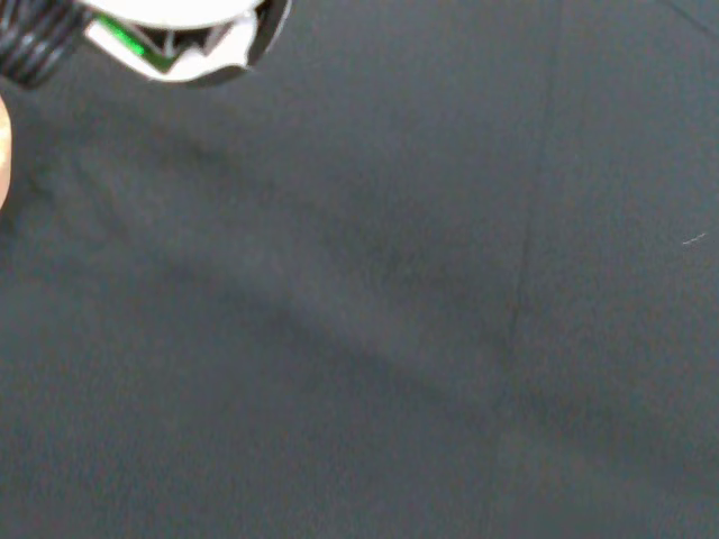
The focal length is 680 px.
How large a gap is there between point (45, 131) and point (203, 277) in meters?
0.089

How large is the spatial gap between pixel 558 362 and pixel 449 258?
0.263 ft

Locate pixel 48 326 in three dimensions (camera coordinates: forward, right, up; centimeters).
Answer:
(26.0, -11.8, -2.1)

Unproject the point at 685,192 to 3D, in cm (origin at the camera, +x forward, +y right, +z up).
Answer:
(48.2, 22.5, 5.4)

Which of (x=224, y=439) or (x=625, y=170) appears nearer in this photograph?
(x=224, y=439)

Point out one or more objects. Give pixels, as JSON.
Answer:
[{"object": "cork ring", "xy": [3, 151]}]

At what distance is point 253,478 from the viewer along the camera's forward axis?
270mm

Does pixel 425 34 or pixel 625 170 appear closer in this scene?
pixel 425 34

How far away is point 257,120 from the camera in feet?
1.124

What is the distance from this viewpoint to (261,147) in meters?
0.337

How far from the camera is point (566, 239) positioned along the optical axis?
408mm

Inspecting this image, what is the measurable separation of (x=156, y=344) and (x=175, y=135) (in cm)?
10.2

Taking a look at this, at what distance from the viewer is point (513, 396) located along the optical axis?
0.343 metres

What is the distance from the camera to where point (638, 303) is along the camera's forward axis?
0.413 m

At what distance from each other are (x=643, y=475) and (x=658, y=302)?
11.3 centimetres

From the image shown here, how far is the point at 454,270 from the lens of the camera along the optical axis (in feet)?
1.180

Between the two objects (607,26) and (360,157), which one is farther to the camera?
(607,26)

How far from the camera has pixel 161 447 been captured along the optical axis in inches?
10.22
